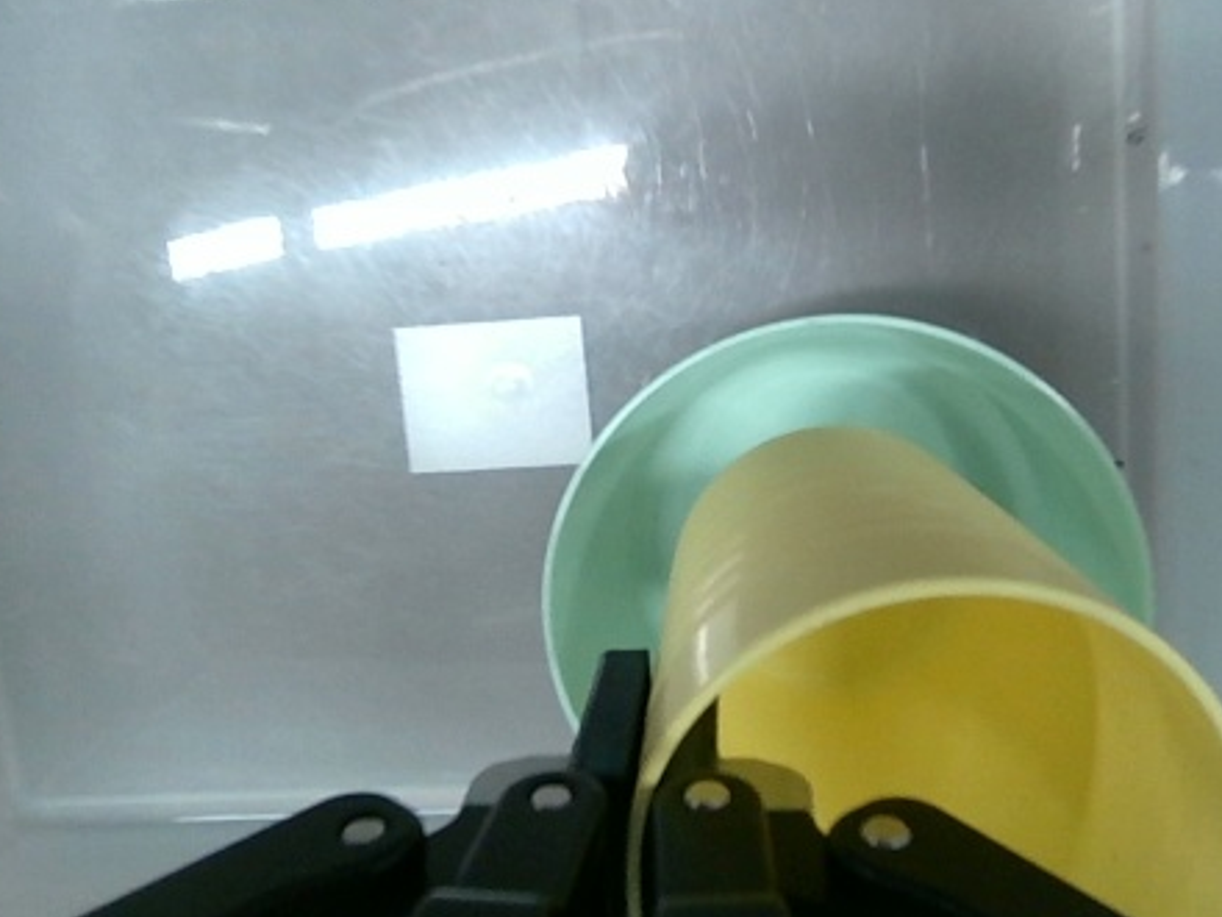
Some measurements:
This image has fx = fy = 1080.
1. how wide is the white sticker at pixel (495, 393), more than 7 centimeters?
No.
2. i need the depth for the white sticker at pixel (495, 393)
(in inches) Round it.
About 10 inches.
